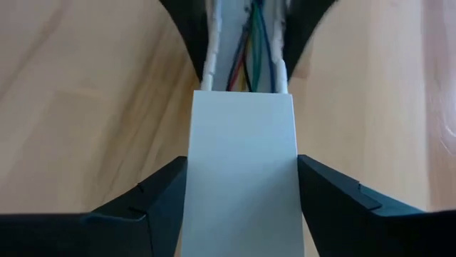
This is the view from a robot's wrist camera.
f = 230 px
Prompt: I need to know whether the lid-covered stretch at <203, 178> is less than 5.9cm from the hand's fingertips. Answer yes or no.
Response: Yes

